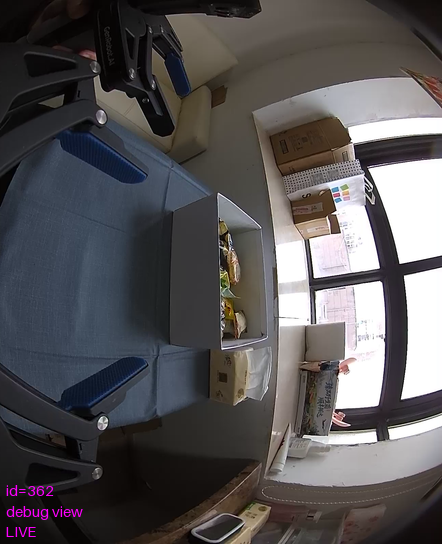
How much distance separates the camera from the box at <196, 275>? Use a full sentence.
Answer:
From where the picture was taken, the box at <196, 275> is about 37.3cm away.
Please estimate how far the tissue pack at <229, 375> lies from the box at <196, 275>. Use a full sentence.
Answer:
Taking depth into account, the tissue pack at <229, 375> and the box at <196, 275> are 24.6cm apart.
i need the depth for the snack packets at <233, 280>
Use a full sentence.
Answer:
From the viewpoint of this photo, the snack packets at <233, 280> are 47.4cm away.
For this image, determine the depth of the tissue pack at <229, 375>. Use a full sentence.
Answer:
Measured from the camera, the tissue pack at <229, 375> is 42.6cm away.
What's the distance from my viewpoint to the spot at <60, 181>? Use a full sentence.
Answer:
Along the camera's viewing axis, the spot at <60, 181> is 24.8cm out.
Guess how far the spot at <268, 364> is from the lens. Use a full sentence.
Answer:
The spot at <268, 364> lies at roughly 42.8cm from the camera.
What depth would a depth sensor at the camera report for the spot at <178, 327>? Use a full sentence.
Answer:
The distance from the camera to the spot at <178, 327> is 37.8cm.
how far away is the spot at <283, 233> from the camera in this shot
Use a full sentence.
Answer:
Judging by eye, the spot at <283, 233> is 68.3cm from the camera.
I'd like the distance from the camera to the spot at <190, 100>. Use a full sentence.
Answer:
The estimated depth of the spot at <190, 100> from the camera is 97.4cm.
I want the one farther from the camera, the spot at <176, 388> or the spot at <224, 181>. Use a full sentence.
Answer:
Of the spot at <176, 388> and the spot at <224, 181>, the one sitting further away is the spot at <224, 181>.
